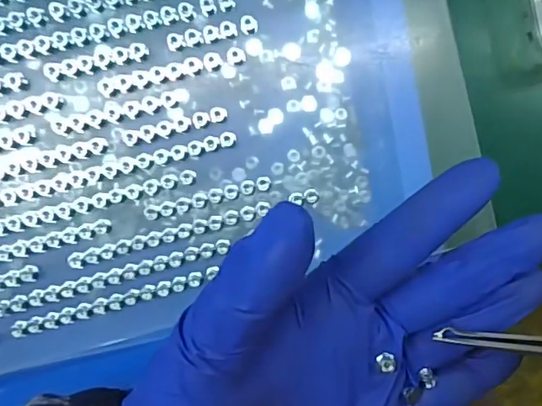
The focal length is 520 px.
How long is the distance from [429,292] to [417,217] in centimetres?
2.7

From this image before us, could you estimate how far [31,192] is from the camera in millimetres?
235

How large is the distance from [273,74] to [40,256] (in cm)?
12.8

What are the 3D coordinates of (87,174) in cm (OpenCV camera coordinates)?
(-7.0, -1.0, 23.2)

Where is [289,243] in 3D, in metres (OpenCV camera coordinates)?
(0.006, 0.010, 0.126)

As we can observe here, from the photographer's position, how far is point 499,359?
0.563 ft

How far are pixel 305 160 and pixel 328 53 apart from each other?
5.2cm

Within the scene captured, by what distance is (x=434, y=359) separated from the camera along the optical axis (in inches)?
6.84

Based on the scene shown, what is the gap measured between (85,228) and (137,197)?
0.080ft

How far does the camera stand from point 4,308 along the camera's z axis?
23.7cm

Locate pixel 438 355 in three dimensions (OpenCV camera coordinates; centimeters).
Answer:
(6.0, 5.5, 17.4)

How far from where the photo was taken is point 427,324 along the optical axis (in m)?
0.171

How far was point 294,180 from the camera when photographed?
0.845 feet

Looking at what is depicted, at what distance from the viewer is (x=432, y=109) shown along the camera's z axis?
0.226 meters

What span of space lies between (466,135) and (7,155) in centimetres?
18.8

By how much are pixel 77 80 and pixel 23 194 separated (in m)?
0.051

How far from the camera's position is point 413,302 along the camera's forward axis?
0.555 ft

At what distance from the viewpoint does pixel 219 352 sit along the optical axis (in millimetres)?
135
